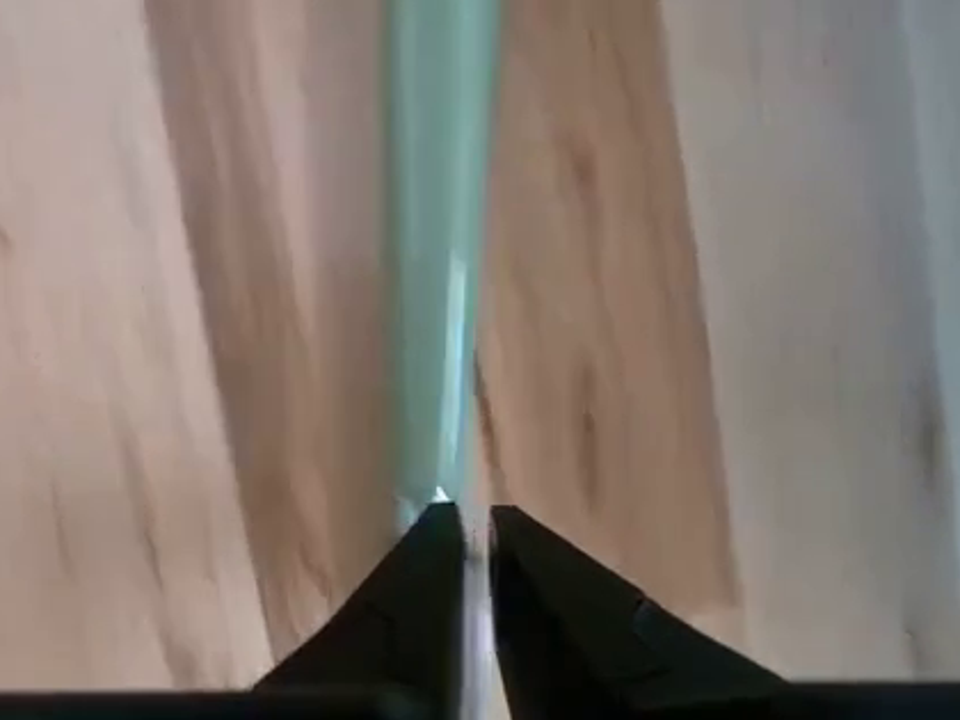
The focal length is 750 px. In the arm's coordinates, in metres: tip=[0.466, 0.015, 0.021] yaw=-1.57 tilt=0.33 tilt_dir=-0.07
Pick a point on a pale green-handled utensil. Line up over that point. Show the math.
Pale green-handled utensil: at (435, 245)
Where the gripper would land: (470, 502)
Error right in the picture ≈ -0.006 m
Error up in the picture ≈ 0.045 m
Picture right, in the arm's axes = (cos(yaw), sin(yaw)) = (cos(-1.57), sin(-1.57)) = (0.001, -1.000)
Picture up, in the arm's axes = (-sin(yaw), cos(yaw)) = (1.000, 0.001)
Move = error right · picture right + error up · picture up = -0.006 · (0.001, -1.000) + 0.045 · (1.000, 0.001) = (0.045, 0.006) m
Goal = tip + move = (0.466, 0.015) + (0.045, 0.006) = (0.511, 0.021) m
Length of the move = √(0.045² + 0.006²) = 0.045 m
Lined up before the move (within 0.02 m)? 0.045 ≥ 0.02, so no
